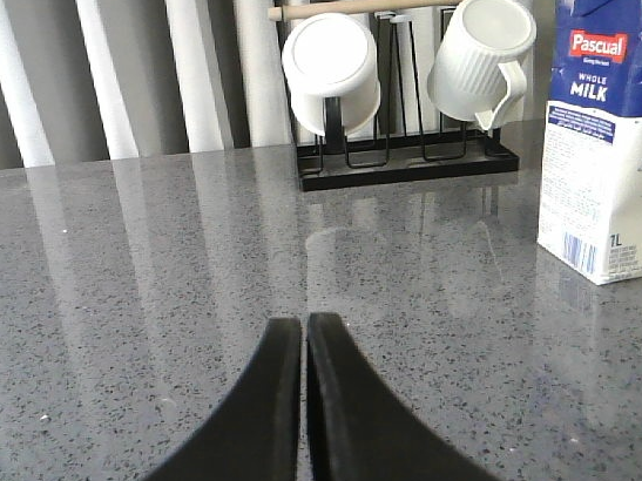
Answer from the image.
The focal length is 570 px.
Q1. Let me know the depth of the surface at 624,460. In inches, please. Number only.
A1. 9.7

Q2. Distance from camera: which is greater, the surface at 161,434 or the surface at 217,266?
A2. surface at 217,266

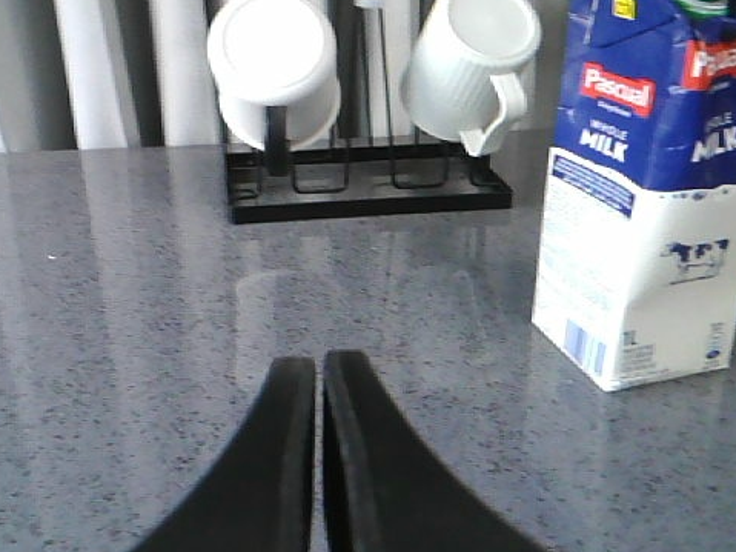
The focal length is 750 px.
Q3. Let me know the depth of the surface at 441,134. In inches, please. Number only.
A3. 22.6

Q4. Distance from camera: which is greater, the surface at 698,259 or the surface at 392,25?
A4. surface at 392,25

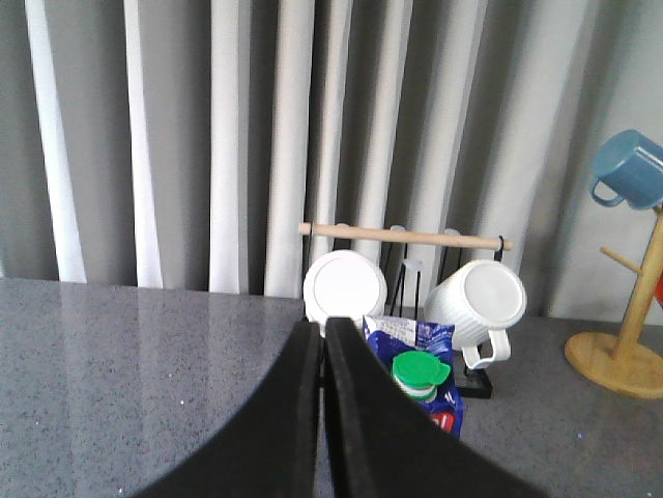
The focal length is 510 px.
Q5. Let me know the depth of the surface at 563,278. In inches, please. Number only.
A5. 31.0

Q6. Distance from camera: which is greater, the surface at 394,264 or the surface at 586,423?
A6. surface at 394,264

